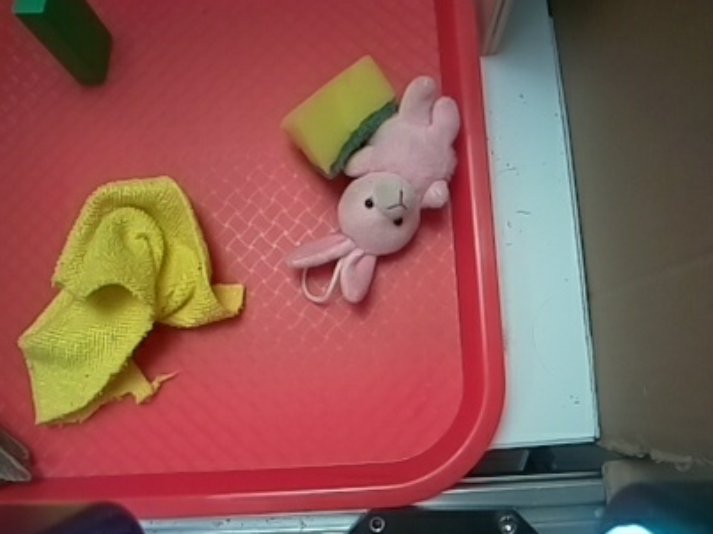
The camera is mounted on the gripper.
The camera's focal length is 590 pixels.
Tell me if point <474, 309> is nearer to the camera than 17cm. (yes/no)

no

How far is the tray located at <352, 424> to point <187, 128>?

17.9cm

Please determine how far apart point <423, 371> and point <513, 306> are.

roughly 5.9cm

